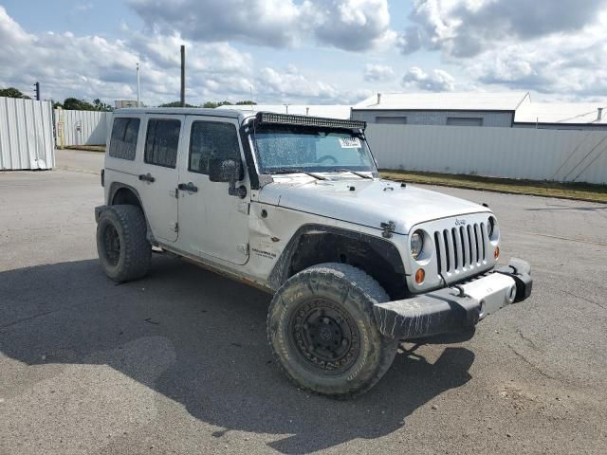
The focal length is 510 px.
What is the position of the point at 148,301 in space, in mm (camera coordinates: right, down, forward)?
(-1625, 780, 5344)

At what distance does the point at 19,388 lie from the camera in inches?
140

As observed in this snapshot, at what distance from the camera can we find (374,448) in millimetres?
3021

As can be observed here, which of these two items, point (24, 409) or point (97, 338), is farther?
point (97, 338)

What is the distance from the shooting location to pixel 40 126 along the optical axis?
18719 mm

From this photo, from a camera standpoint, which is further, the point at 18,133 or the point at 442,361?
the point at 18,133

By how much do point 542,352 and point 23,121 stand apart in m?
18.8

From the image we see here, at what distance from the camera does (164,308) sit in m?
5.17

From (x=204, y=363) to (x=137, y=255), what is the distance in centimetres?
211

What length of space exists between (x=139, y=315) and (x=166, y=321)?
1.09 ft

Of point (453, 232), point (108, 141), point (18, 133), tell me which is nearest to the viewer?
point (453, 232)

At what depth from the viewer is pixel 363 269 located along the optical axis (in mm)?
3844

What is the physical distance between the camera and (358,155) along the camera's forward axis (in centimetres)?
529

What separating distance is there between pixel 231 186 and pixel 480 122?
3114 centimetres

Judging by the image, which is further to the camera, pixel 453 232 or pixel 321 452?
pixel 453 232

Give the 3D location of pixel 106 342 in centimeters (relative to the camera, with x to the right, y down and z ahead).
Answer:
(-167, 98, 433)

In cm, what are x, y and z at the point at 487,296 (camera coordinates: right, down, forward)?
(127, 48, 354)

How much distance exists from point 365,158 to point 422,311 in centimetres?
255

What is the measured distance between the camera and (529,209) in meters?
13.7

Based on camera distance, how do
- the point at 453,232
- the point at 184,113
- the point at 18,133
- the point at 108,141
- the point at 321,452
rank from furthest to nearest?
the point at 18,133, the point at 108,141, the point at 184,113, the point at 453,232, the point at 321,452

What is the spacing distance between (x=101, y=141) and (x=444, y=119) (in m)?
24.7

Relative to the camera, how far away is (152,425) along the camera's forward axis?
10.4 ft

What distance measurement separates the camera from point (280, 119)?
14.8 feet
